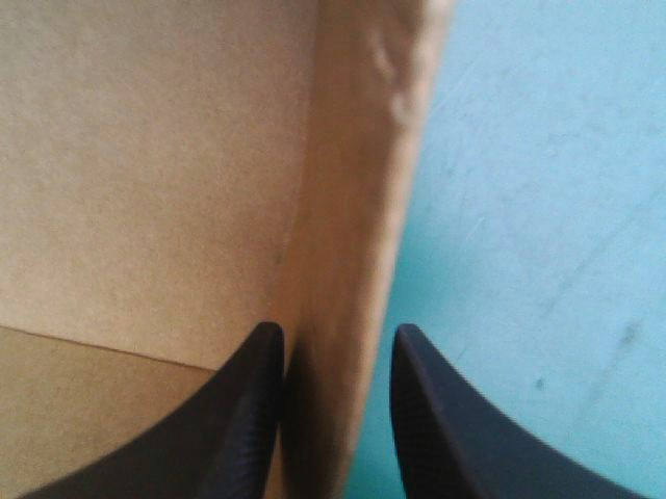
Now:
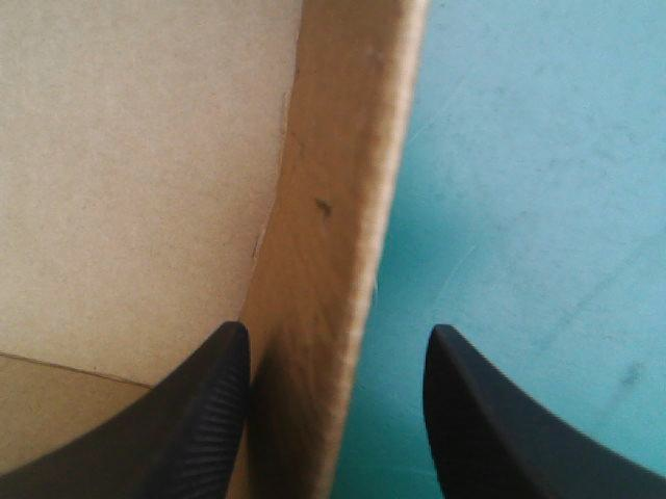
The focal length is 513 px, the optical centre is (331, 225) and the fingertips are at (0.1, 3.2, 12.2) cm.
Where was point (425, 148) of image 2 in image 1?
[437, 128]
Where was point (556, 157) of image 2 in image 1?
[553, 132]
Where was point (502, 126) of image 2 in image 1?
[505, 105]
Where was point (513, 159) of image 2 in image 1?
[516, 135]
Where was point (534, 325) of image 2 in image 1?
[538, 289]
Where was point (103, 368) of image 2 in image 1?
[142, 349]
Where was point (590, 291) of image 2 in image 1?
[588, 255]
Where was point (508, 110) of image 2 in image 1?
[510, 91]
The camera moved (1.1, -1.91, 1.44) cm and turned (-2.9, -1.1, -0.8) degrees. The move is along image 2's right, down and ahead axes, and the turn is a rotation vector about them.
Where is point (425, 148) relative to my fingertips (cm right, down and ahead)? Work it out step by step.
In image 1: (437, 128)
Lens distortion: small
Without the rotation = (437, 128) rotated by (2.9, 1.1, 0.8) degrees = (450, 102)
Parallax in y = 102 − 148 = -46 px
Pixels from centre = 102 − 225 = -123 px
Depth = (focal length × move down − pixels from centre × move ahead) / parallax = (513 × (-1.91) − (-123) × 1.44) / (-46) = (-979.83 − (-177.12)) / (-46) = -802.71 / (-46) = 17.5 cm
Right of the camera = (x − centre x) × depth / focal length = (425 − 331) × 17.5 / 513 = 3.2 cm
Down from the camera = (y − centre y) × depth / focal length = (148 − 225) × 17.5 / 513 = -2.6 cm
From the fingertips = (right, down, depth) − fingertips = (3.2, -2.6, 17.5) − (0.1, 3.2, 12.2) = (3.1, -5.8, 5.3) cm
Between the fingers? no
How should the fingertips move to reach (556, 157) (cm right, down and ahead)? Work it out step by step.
In image 1: (553, 132)
Lens distortion: small
Without the rotation = (553, 132) rotated by (2.9, 1.1, 0.8) degrees = (569, 107)
Parallax in y = 107 − 157 = -50 px
Pixels from centre = 107 − 225 = -118 px
Depth = (focal length × move down − pixels from centre × move ahead) / parallax = (513 × (-1.91) − (-118) × 1.44) / (-50) = (-979.83 − (-169.92)) / (-50) = -809.91 / (-50) = 16.2 cm
Right of the camera = (x − centre x) × depth / focal length = (556 − 331) × 16.2 / 513 = 7.1 cm
Down from the camera = (y − centre y) × depth / focal length = (157 − 225) × 16.2 / 513 = -2.1 cm
From the fingertips = (right, down, depth) − fingertips = (7.1, -2.1, 16.2) − (0.1, 3.2, 12.2) = (7.0, -5.3, 4.0) cm
Between the fingers? no
